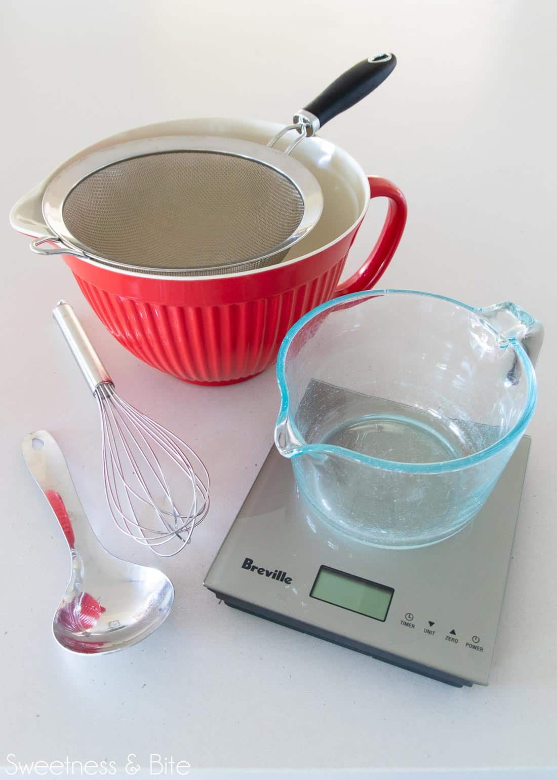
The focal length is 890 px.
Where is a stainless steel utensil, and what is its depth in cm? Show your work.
Location: (197, 194)
Edges: (31, 247), (393, 66)
Size in pixels = √((393 - 31)² + (247 - 66)²) = 405 px
Physical size ≈ 30.4 cm
Distance = focal length × physical size / size in pixels = 890 × 30.4 / 405 = 66.8 cm
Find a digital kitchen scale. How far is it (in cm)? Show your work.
Location: (373, 581)
Edges: (219, 553), (502, 600)
Size in pixels = √((502 - 219)² + (600 - 553)²) = 287 px
Physical size ≈ 18.0 cm
Distance = focal length × physical size / size in pixels = 890 × 18.0 / 287 = 55.8 cm
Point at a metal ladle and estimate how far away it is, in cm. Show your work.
Location: (96, 573)
Edges: (33, 434), (129, 644)
Size in pixels = √((129 - 33)² + (644 - 434)²) = 231 px
Physical size ≈ 14.9 cm
Distance = focal length × physical size / size in pixels = 890 × 14.9 / 231 = 57.4 cm
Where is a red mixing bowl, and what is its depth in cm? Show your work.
Location: (244, 300)
Edges: (97, 315), (403, 212)
Size in pixels = √((403 - 97)² + (315 - 212)²) = 323 px
Physical size ≈ 22.5 cm
Distance = focal length × physical size / size in pixels = 890 × 22.5 / 323 = 62.0 cm
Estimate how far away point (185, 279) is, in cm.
56.4
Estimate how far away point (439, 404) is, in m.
0.674
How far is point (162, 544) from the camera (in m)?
0.602
